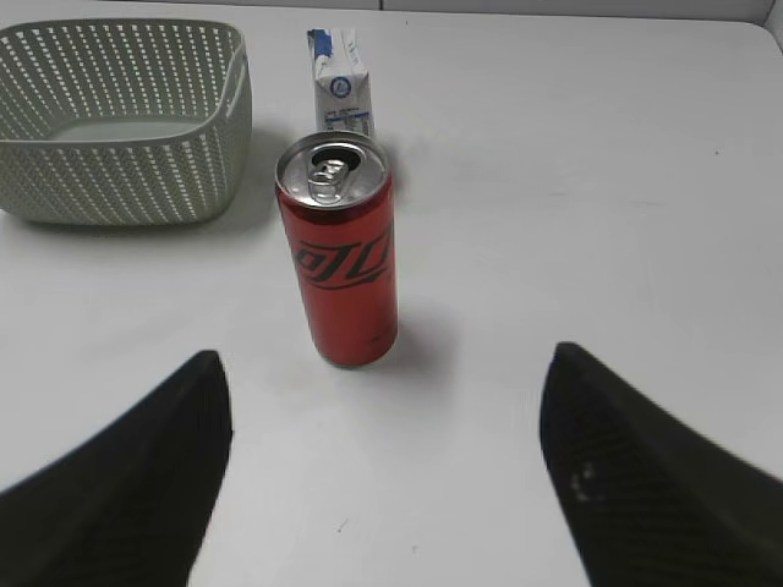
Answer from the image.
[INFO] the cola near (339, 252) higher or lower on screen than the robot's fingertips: Higher.
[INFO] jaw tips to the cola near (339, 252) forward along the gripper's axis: 16 cm.
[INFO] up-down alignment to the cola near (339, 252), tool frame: 3 cm down.
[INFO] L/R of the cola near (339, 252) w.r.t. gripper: Left.
